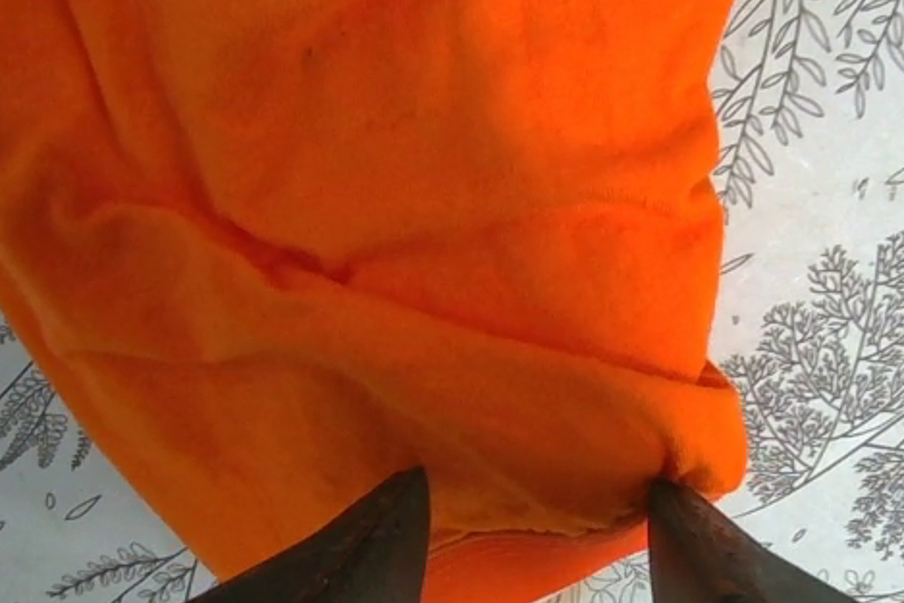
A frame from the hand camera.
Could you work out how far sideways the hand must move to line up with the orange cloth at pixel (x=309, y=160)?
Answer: 1.4 inches to the left to line up with the orange cloth at pixel (x=309, y=160).
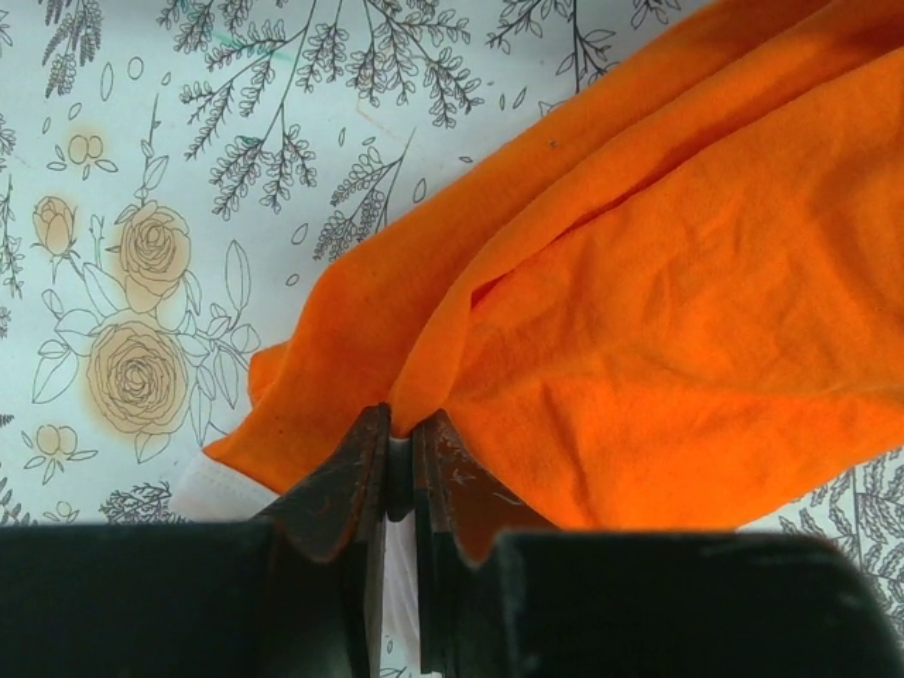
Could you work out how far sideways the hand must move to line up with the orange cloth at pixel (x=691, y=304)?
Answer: 2.2 inches to the right to line up with the orange cloth at pixel (x=691, y=304).
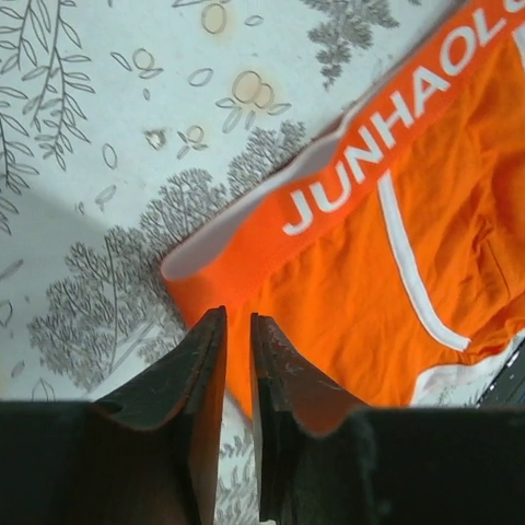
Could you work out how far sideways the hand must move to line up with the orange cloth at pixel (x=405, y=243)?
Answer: 3.1 inches to the right to line up with the orange cloth at pixel (x=405, y=243).
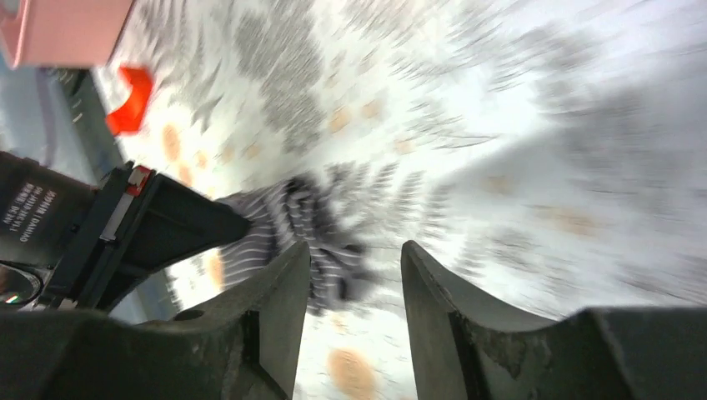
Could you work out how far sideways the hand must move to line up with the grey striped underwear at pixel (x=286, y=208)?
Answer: 2.1 inches to the left to line up with the grey striped underwear at pixel (x=286, y=208).
